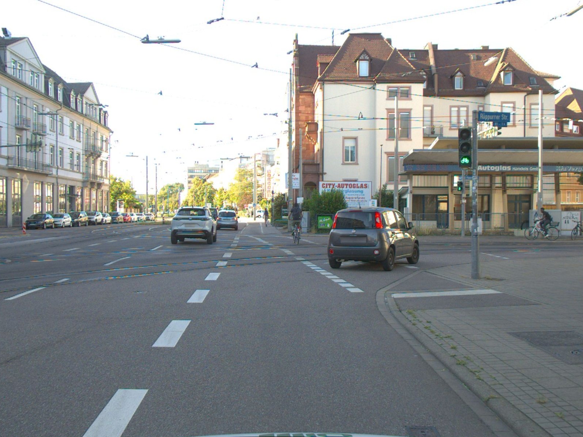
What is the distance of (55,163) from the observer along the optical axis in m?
67.3

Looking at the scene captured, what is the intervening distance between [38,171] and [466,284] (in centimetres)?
5955

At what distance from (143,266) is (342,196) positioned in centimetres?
2546

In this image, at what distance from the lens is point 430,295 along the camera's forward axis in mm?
10188

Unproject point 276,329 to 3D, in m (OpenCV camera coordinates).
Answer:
(-0.20, 1.33, 7.39)

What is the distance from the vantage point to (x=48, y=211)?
65.2m

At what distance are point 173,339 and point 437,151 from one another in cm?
3101

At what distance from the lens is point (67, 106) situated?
7120cm

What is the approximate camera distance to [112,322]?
303 inches

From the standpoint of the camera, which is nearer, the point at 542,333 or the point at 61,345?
the point at 61,345

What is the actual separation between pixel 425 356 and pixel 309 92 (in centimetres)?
5625

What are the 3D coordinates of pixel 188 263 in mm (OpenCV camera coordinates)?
(-2941, 1207, 16674)

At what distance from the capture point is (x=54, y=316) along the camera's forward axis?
321 inches

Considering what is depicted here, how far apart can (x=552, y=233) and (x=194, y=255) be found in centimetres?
2164

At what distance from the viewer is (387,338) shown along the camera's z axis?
22.9 feet

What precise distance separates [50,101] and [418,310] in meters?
63.8

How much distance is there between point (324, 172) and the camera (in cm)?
5564

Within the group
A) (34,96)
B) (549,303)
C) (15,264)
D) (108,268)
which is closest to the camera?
(549,303)

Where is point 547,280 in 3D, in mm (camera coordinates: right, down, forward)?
(5307, 1237, 12374)

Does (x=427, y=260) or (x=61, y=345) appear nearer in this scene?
(x=61, y=345)

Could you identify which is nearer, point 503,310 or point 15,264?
point 503,310

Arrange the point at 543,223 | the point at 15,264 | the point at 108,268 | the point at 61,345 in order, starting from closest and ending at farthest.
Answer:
1. the point at 61,345
2. the point at 108,268
3. the point at 15,264
4. the point at 543,223

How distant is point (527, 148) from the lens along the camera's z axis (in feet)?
125
